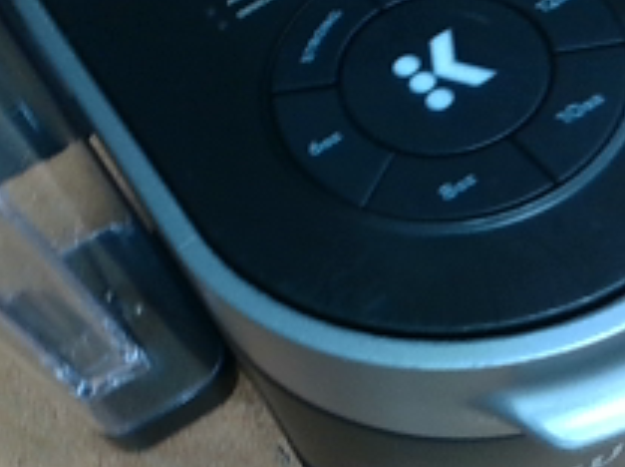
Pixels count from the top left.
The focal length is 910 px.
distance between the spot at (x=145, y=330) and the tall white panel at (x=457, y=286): Tall white panel not found
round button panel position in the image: (x=441, y=76)
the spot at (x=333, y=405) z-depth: 6.7 in
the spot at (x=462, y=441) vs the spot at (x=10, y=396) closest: The spot at (x=462, y=441)
